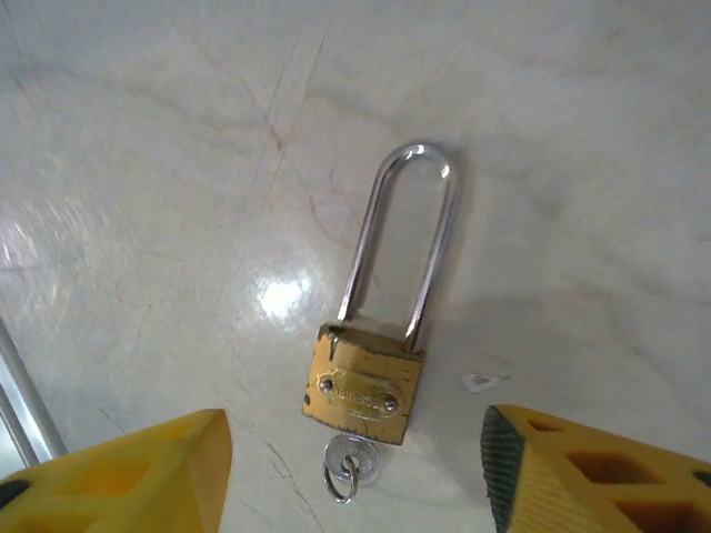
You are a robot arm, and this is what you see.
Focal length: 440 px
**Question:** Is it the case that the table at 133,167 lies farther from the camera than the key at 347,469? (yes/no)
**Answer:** Yes

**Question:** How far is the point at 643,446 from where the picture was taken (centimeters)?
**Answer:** About 7.1 cm

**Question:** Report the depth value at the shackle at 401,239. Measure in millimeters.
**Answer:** About 120 mm

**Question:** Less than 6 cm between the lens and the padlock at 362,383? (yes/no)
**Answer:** No

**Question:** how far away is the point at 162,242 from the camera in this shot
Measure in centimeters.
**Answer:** About 15.0 cm

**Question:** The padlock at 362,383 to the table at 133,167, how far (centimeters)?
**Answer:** About 10.9 cm

